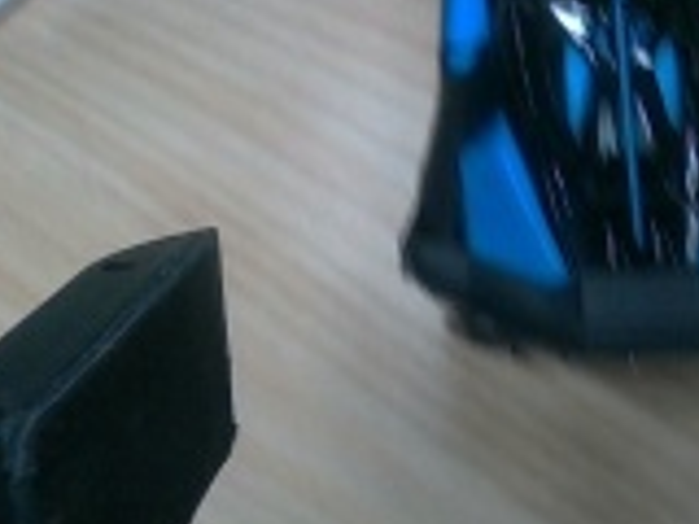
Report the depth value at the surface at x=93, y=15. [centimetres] roughly 22.5 cm
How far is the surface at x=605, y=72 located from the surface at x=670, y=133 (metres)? roughly 0.015 m
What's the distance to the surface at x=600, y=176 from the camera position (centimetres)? roughly 14.0 cm
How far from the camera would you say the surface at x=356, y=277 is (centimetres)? roughly 17.6 cm
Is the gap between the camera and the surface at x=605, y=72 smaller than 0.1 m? no
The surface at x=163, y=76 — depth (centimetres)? roughly 21.1 cm
